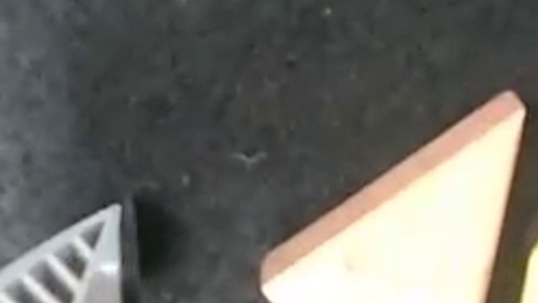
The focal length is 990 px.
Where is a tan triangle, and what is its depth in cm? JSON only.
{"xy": [377, 284], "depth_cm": 11.4}
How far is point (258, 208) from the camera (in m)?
0.116
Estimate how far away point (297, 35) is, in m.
0.108
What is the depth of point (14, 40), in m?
0.110
